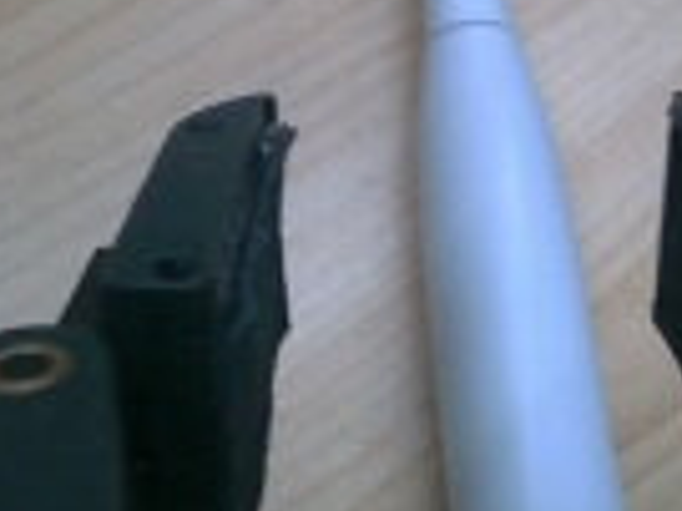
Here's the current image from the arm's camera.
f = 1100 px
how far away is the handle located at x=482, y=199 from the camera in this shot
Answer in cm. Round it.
17 cm
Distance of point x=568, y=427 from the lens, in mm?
160 mm
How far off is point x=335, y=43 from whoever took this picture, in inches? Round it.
8 in
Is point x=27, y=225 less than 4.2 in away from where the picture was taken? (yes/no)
No
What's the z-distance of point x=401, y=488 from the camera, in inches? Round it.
7 in
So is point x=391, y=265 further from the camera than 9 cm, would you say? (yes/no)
Yes
